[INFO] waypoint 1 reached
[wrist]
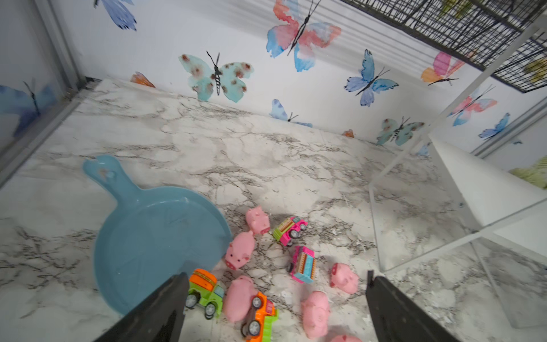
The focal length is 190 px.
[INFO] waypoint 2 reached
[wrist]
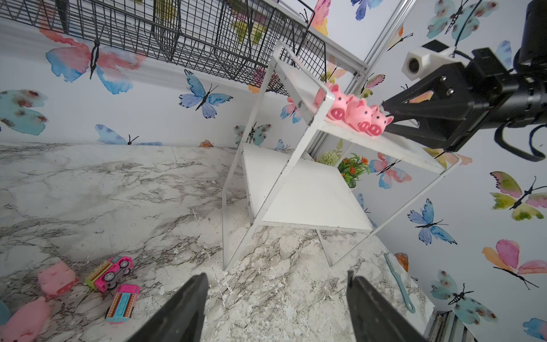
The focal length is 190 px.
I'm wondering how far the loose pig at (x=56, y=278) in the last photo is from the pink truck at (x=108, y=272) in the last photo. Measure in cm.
5.4
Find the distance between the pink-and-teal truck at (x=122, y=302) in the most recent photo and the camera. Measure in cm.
26.4
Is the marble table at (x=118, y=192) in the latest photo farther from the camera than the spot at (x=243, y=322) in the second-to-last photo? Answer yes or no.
Yes
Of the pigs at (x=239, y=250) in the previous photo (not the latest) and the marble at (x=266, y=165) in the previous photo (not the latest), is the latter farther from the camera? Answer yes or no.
Yes
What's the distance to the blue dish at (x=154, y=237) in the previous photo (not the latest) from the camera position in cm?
24.4
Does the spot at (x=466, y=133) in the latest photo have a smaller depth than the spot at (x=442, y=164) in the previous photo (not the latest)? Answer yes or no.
Yes
